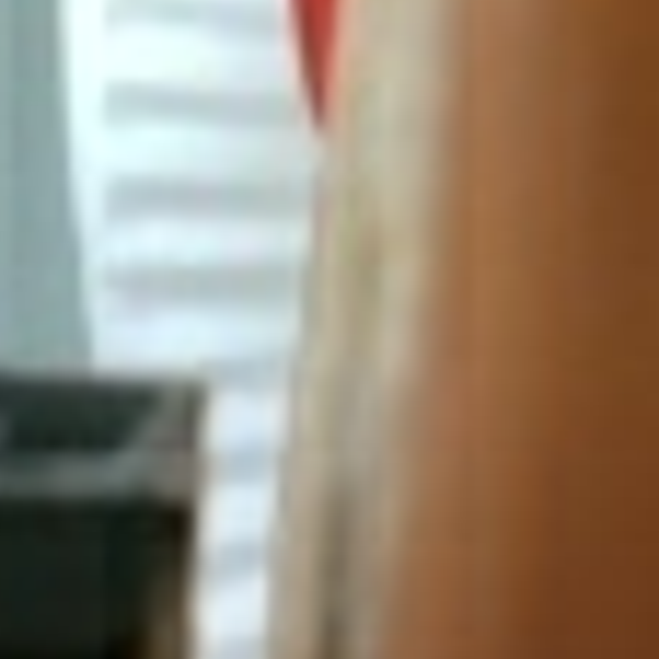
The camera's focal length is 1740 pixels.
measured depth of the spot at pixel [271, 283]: 16.2 cm
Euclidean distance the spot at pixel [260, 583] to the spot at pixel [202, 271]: 3.0 cm
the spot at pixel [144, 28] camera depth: 16.0 cm
